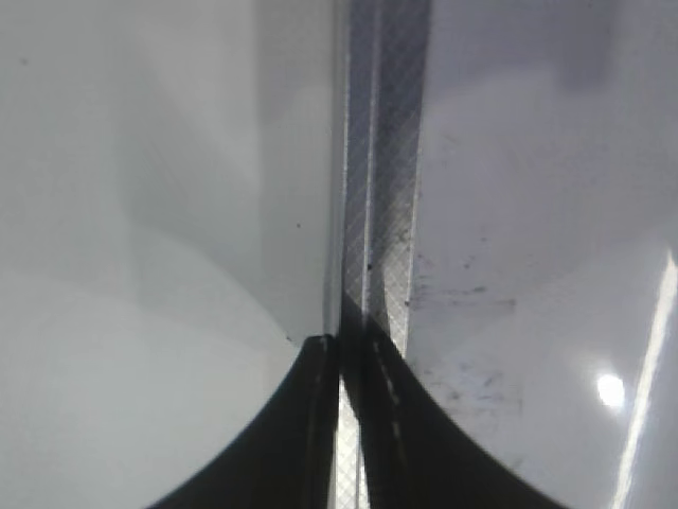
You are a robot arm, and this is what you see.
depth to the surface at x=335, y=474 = 14.0 cm
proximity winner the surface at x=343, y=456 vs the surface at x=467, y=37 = The surface at x=467, y=37
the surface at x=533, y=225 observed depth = 12.3 cm
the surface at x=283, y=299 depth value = 12.7 cm
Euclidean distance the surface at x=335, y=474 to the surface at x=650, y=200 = 10.5 cm
